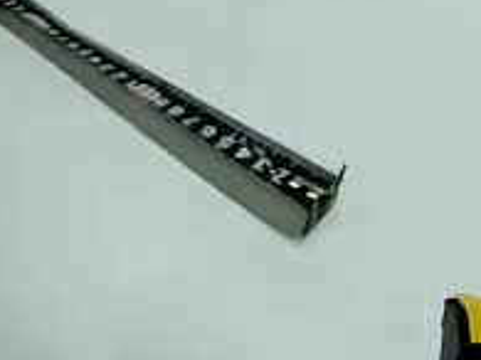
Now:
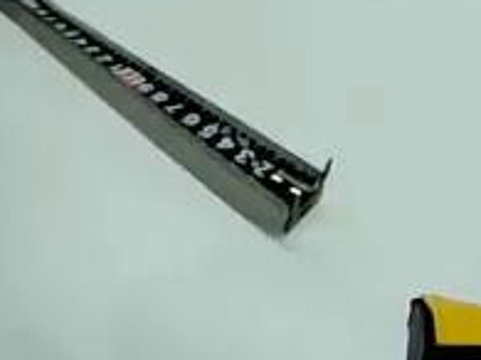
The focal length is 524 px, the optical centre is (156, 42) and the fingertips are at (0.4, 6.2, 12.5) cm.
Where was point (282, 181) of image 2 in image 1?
[299, 187]
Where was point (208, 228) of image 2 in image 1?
[220, 234]
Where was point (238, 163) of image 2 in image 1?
[255, 172]
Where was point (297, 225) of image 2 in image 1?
[314, 229]
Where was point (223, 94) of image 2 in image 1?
[235, 105]
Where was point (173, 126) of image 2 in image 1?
[190, 138]
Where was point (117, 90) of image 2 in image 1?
[132, 104]
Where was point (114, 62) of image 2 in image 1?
[129, 79]
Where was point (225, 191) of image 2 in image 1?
[244, 198]
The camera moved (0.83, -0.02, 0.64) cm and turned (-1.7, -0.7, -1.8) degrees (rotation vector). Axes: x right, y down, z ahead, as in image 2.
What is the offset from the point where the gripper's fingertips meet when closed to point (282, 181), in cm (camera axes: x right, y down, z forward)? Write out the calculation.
Match in image 1: (299, 187)
Lens distortion: too large to triangulate
Depth by eye: about 18.8 cm
Right of the camera: about 4.8 cm
Down from the camera: about 5.2 cm
Offset = (right, down, depth) - fingertips = (4.8, 5.2, 18.8) - (0.4, 6.2, 12.5) = (4.4, -1.0, 6.3) cm
Between the fingers? no
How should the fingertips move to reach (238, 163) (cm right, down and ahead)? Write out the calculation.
Match in image 1: (255, 172)
Lens distortion: too large to triangulate
Depth by eye: about 19.9 cm
Right of the camera = (x - centre x) * depth / focal length = (238 - 156) * 19.9 / 524 = 3.1 cm
Down from the camera = (y - centre y) * depth / focal length = (163 - 42) * 19.9 / 524 = 4.6 cm
Offset = (right, down, depth) - fingertips = (3.1, 4.6, 19.9) - (0.4, 6.2, 12.5) = (2.7, -1.6, 7.4) cm
Between the fingers? no
